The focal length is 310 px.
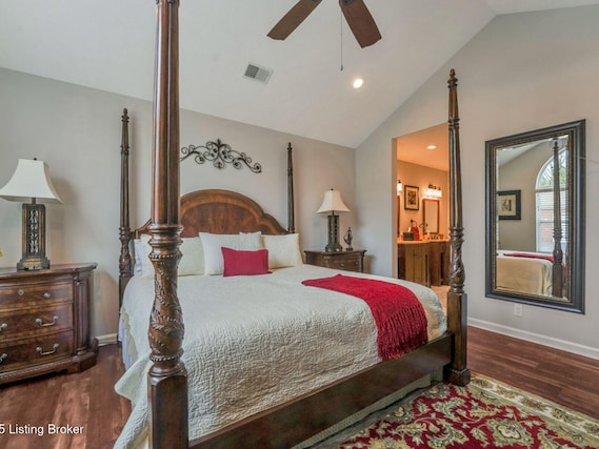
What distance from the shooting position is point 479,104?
344cm

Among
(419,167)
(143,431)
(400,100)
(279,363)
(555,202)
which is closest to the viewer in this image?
(143,431)

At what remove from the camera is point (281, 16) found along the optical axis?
2.78 meters

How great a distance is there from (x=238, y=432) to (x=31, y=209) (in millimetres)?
2460

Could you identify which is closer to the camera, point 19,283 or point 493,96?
point 19,283

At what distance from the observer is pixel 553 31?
2904 millimetres

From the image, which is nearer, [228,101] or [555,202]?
[555,202]

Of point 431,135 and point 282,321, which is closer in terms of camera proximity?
point 282,321

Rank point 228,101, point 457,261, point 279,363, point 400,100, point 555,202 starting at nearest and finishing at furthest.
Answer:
point 279,363, point 457,261, point 555,202, point 228,101, point 400,100

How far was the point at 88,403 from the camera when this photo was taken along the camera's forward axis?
6.58ft

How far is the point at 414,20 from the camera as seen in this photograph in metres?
3.16

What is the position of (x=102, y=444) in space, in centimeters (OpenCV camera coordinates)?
(-103, 115, 162)

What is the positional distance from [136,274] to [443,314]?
266 centimetres

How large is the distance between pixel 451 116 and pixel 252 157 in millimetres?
2382

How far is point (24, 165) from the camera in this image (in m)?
2.42

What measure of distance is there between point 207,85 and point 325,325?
9.20 feet

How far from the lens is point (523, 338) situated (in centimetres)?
310

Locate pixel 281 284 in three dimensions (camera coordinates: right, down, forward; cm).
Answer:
(-13, 45, 230)

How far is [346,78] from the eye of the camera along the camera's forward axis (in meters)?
3.62

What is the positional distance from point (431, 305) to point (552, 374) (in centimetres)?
122

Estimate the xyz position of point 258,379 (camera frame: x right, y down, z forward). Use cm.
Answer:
(-18, 68, 135)

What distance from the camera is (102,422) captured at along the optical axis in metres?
1.81

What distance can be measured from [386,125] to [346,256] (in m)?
2.00
